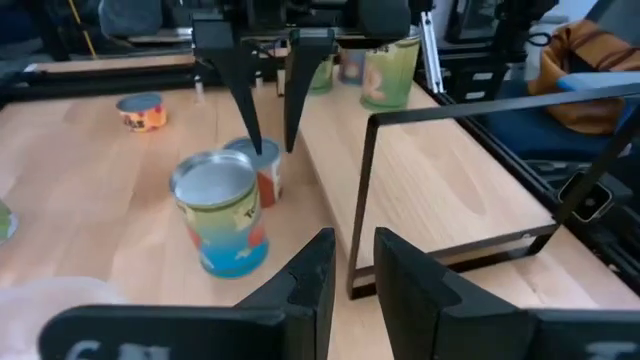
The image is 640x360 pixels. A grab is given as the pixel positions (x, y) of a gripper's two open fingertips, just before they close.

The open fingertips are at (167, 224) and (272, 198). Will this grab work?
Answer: Yes

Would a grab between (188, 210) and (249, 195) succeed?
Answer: No

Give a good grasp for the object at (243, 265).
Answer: [[165, 216], [269, 190]]

